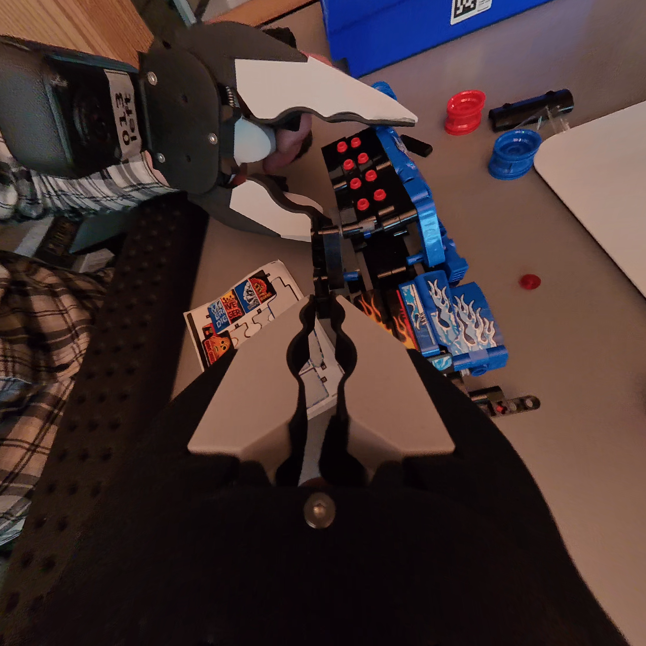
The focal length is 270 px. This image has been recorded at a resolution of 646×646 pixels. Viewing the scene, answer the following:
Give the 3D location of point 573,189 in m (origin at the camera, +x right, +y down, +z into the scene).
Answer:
(0.181, -0.096, 0.196)

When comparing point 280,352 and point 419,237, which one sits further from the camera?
point 419,237

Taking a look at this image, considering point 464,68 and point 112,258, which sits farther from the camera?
point 112,258

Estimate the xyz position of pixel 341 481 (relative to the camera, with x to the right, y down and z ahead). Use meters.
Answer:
(0.011, 0.098, 0.167)

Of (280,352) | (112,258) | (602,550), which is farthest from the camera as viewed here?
(112,258)

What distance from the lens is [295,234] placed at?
0.190 metres

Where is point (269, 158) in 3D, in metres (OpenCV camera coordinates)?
(-0.044, -0.135, 0.223)

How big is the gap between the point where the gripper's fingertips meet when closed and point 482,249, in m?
0.134

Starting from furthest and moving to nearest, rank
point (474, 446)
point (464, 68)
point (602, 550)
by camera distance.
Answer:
point (464, 68) → point (602, 550) → point (474, 446)

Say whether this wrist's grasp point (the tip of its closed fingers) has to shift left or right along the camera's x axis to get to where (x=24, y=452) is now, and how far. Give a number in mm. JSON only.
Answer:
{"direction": "left", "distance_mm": 273}

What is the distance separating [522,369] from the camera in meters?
0.163

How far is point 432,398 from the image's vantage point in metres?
0.076

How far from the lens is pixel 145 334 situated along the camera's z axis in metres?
0.239

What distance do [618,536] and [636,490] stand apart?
23mm

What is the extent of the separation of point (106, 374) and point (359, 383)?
9.84 inches

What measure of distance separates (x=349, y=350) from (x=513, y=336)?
0.436 feet

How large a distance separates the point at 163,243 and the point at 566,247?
351mm

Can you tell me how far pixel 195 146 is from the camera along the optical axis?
0.170 m

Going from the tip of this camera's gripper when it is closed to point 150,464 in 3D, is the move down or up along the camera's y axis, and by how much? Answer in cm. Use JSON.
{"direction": "down", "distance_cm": 4.6}

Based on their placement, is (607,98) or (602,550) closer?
(602,550)

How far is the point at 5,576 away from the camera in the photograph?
184 millimetres

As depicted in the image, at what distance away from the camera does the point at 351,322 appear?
109mm

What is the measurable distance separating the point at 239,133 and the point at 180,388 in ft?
0.656

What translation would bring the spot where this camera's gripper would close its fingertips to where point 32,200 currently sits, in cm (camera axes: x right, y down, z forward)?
(-34.6, -13.1, 17.0)

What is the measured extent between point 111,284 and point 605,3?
0.569 metres

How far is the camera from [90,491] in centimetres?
19.1

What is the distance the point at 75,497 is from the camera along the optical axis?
193 millimetres
